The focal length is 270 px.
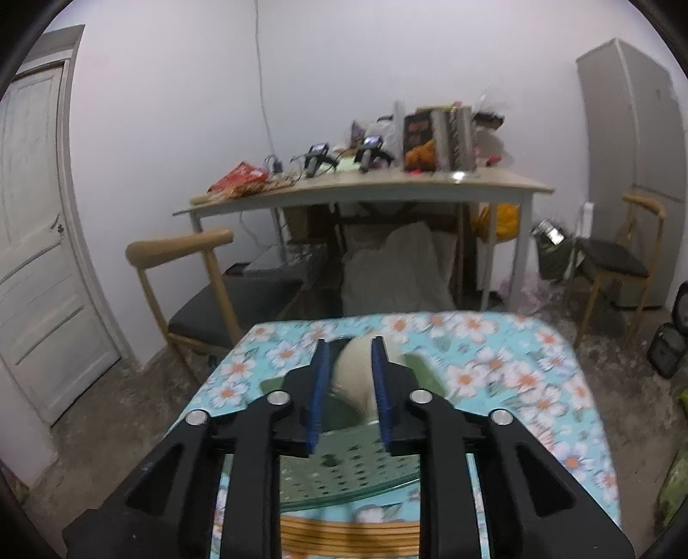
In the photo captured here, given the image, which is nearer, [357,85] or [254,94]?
[357,85]

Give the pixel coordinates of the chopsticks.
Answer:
(348, 533)

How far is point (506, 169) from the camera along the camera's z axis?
146.2 centimetres

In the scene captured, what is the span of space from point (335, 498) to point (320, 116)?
2.17 m

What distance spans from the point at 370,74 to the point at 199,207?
156.0 centimetres

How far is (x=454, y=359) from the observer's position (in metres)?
0.35

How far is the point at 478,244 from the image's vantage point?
4.374 ft

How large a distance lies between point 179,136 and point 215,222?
657mm

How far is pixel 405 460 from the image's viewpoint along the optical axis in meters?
0.18

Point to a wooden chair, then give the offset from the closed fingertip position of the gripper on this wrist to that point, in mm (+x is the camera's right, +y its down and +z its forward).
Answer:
(207, 297), offset (-513, 16, 707)

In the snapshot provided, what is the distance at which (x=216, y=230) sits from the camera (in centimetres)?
47.7

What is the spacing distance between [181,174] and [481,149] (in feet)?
6.45

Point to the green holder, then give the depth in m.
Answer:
(344, 473), 0.169 m

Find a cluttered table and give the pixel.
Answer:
[366,189]

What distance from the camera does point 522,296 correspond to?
108.9 cm

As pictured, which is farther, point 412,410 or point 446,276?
point 446,276

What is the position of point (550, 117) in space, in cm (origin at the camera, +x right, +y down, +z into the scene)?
(135.9, -113.1, 114.6)

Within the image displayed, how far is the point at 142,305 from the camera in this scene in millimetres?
1144

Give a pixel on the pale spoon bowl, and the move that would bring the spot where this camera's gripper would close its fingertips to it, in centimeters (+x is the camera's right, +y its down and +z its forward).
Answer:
[355, 379], offset (0.1, 1.8, 1.3)

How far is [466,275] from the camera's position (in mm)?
1391

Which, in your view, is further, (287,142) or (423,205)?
(287,142)

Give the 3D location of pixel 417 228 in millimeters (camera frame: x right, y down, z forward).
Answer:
(300, -249, 1168)
